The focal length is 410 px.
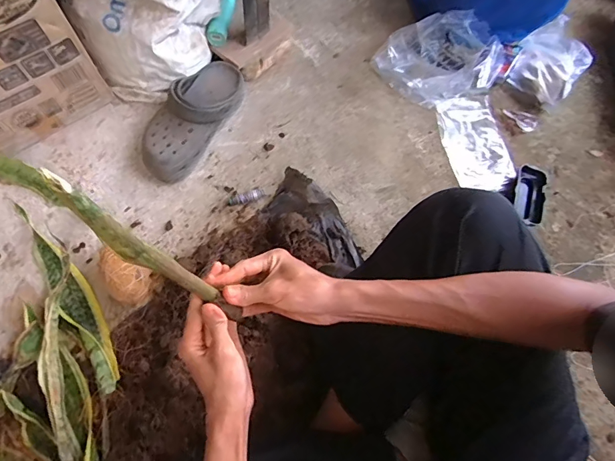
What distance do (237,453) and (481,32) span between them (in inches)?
32.76

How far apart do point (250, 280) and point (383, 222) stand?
1.071 ft

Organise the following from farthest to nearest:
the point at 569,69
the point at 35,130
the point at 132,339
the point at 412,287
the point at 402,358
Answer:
the point at 569,69
the point at 35,130
the point at 132,339
the point at 402,358
the point at 412,287

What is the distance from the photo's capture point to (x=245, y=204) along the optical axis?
692 millimetres

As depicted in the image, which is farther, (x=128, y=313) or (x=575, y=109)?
(x=575, y=109)

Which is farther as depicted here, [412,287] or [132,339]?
[132,339]

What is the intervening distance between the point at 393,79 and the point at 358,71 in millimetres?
70

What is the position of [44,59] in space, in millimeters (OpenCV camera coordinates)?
(-382, -248, 584)

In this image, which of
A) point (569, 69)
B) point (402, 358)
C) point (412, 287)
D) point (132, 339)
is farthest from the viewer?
point (569, 69)

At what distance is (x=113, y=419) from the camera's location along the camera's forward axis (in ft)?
1.861

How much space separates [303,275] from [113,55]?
534mm

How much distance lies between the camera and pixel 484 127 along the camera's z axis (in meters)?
0.776

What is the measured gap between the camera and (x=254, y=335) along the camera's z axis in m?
0.588

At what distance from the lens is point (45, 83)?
618 millimetres

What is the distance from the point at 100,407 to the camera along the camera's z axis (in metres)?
0.573

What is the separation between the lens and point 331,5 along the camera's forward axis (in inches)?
34.20

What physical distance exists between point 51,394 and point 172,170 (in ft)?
1.166

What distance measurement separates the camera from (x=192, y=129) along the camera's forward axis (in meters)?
0.668

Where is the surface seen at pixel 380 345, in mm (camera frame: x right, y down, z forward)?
(96, 151, 547)

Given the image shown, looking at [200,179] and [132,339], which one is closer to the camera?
[132,339]

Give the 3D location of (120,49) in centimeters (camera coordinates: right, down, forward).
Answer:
(-30.6, -29.7, 65.8)

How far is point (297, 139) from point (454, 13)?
381 millimetres

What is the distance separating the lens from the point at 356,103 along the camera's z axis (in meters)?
0.800
